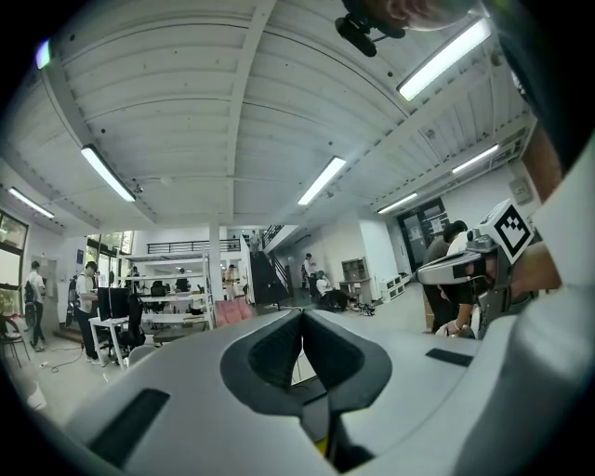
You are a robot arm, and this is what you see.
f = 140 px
Measured from the camera, the spot at (x=289, y=134) is 1.5 metres away.
From the camera, the spot at (x=376, y=287) is more distant than the spot at (x=308, y=170) by 1.3 metres.
Comparing the spot at (x=347, y=288) and the spot at (x=374, y=312), the smaller distance from the camera belongs to the spot at (x=374, y=312).
A straight line from the spot at (x=374, y=312) to the spot at (x=347, y=288) would be 1.3 metres long.
The spot at (x=381, y=247) lies at roughly 4.1 metres from the camera.
The vector from the spot at (x=381, y=247) to the spot at (x=379, y=248) has a length of 0.1 metres.
Along the camera's viewing axis, the spot at (x=379, y=248) is 4.0 metres out.
A string stretched from the spot at (x=308, y=170) to the spot at (x=289, y=134) would measure 0.8 metres.
